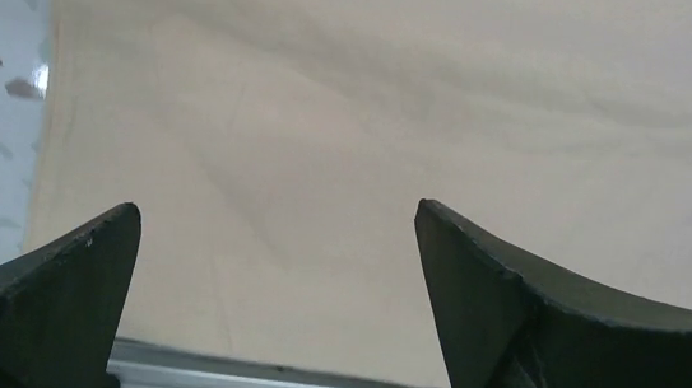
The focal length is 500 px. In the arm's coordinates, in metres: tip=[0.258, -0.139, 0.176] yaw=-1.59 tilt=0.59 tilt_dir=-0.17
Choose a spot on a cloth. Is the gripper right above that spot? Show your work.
Cloth: at (330, 23)
Going straight down, the gripper lands at: (263, 95)
Offset right in the image ≈ 0.042 m
Offset up in the image ≈ 0.044 m
Image right, in the arm's axes = (cos(yaw), sin(yaw)) = (cos(-1.59), sin(-1.59)) = (-0.019, -1.000)
Image up, in the arm's axes = (-sin(yaw), cos(yaw)) = (1.000, -0.019)
Move = offset right × image right + offset up × image up = 0.042 × (-0.019, -1.000) + 0.044 × (1.000, -0.019) = (0.043, -0.043) m
New position = tip + move = (0.258, -0.139) + (0.043, -0.043) = (0.301, -0.182) m
Length of the move = √(0.043² + (-0.043)²) = 0.061 m
Lined up (within 0.02 m)? 0.061 ≥ 0.02, so no
